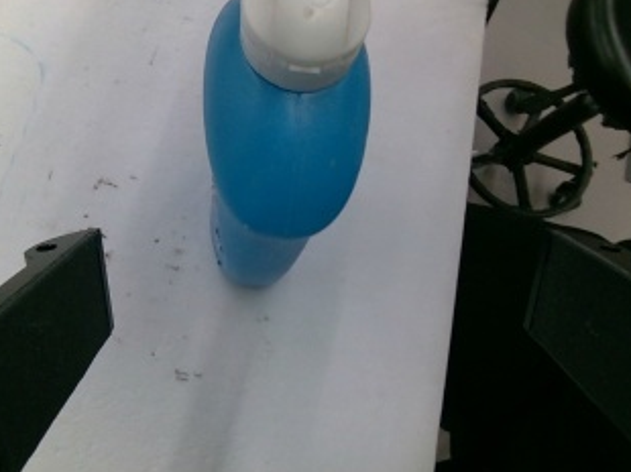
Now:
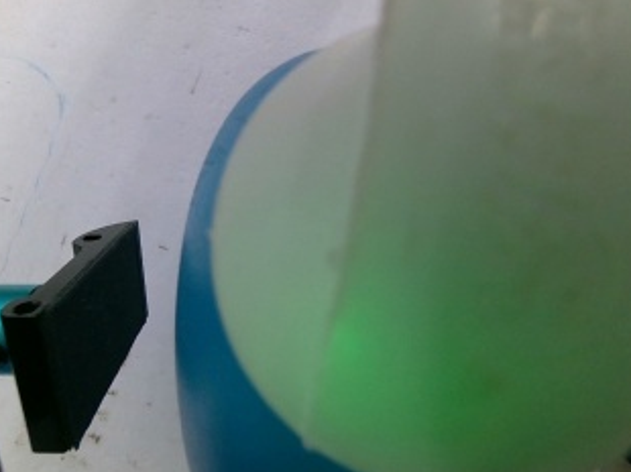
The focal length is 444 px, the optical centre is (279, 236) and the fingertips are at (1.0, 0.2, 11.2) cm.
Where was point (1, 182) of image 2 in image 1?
out of view
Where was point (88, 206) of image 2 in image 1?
[70, 148]
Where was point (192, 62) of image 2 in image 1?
[149, 41]
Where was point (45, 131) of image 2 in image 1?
[29, 91]
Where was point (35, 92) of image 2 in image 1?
[18, 61]
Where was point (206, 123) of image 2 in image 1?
[163, 86]
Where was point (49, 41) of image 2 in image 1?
[29, 21]
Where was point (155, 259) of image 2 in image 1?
[128, 187]
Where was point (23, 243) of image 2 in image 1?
[15, 177]
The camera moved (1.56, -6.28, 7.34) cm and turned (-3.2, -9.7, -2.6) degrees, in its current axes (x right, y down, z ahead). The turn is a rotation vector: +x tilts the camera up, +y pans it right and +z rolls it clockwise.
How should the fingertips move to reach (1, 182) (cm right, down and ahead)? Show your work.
Match in image 1: out of view, so can't triangulate
Estimated depth ≈ 23.2 cm
Right of the camera ≈ -14.7 cm
Down from the camera ≈ -2.9 cm
Offset = (right, down, depth) - fingertips = (-14.7, -2.9, 23.2) - (1.0, 0.2, 11.2) = (-15.7, -3.1, 12.0) cm
Is that point where the fingertips would close? no
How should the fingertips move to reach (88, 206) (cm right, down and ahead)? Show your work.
Match in image 1: (70, 148)
Lens distortion: small
Corrected for the turn = (70, 148) rotated by (3.2, 9.7, 2.6) degrees = (158, 121)
Parallax in y = 121 - 206 = -85 px
Pixels from centre = 121 - 236 = -115 px
Depth = (focal length × move down - pixels from centre × move ahead) / parallax = (444 × (-6.28) - (-115) × 7.34) / (-85) = (-2788.32 - (-844.1)) / (-85) = -1944.22 / (-85) = 22.9 cm
Right of the camera = (x - centre x) × depth / focal length = (88 - 279) × 22.9 / 444 = -9.9 cm
Down from the camera = (y - centre y) × depth / focal length = (206 - 236) × 22.9 / 444 = -1.5 cm
Offset = (right, down, depth) - fingertips = (-9.9, -1.5, 22.9) - (1.0, 0.2, 11.2) = (-10.9, -1.7, 11.7) cm
Is that point where the fingertips would close? no
